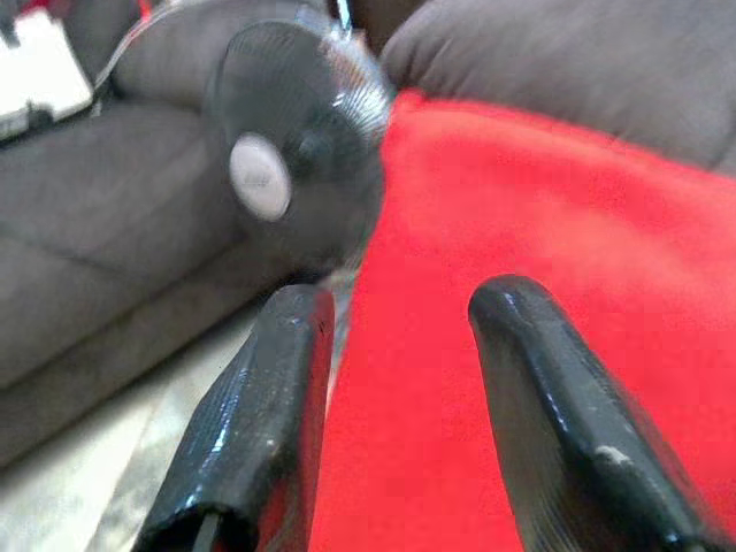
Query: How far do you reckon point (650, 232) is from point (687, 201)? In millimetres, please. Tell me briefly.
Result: Straight-line distance, point (650, 232) to point (687, 201): 24 millimetres.
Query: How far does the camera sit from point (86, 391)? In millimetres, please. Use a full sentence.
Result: In this image, the depth of point (86, 391) is roughly 791 millimetres.
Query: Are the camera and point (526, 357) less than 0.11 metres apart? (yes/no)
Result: yes
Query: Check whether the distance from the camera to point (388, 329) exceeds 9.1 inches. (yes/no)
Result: yes
